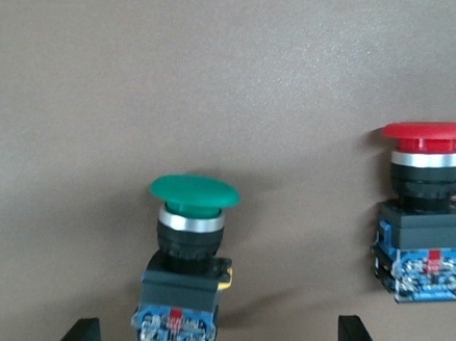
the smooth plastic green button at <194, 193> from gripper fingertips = 5 cm
